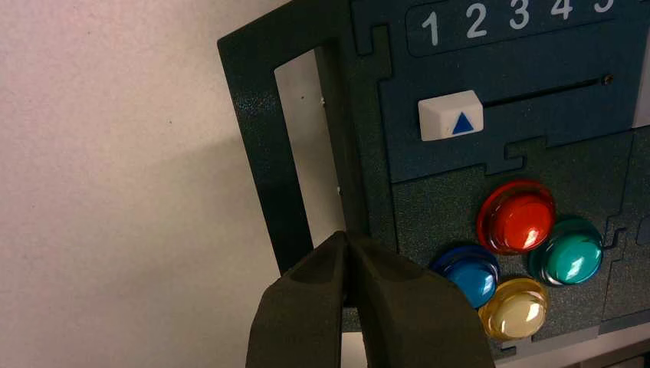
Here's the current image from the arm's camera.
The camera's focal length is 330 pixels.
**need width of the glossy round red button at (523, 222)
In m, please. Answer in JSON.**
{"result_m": 0.030}

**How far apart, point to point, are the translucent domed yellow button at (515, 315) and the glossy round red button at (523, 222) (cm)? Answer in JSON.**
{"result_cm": 4.7}

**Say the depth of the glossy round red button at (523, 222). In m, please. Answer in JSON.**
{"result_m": 0.125}

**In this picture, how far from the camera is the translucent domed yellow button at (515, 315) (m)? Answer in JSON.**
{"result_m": 0.143}

